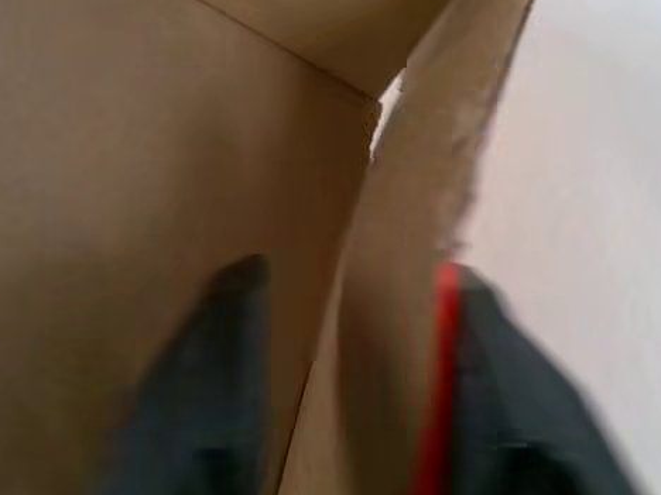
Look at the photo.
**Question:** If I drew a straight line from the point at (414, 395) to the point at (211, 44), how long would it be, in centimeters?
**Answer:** 8.7 centimeters

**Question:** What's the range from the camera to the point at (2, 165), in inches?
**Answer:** 3.5 inches

